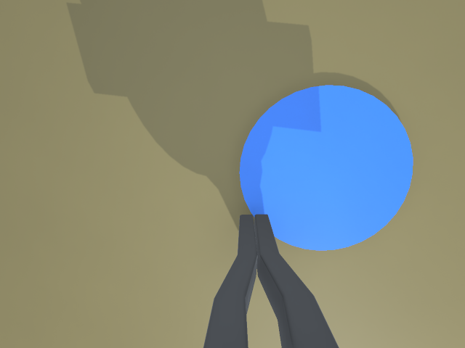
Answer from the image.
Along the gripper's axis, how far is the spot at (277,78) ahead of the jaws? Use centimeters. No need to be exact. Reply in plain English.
Moving straight along its axis, the tool tip reaches the level of the spot at (277,78) after 4 cm.
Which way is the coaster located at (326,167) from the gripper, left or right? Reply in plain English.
Compared with the jaws, the coaster located at (326,167) is off to the right.
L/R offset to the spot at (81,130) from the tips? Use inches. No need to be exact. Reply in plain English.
The left-right offset of the spot at (81,130) with respect to the end effector is 4 in to the left.
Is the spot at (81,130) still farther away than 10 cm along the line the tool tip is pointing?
no
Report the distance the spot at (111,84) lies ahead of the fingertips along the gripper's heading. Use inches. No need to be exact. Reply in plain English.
The along-axis distance from the fingertips to the spot at (111,84) works out to 2 in.
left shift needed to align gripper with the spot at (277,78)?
no
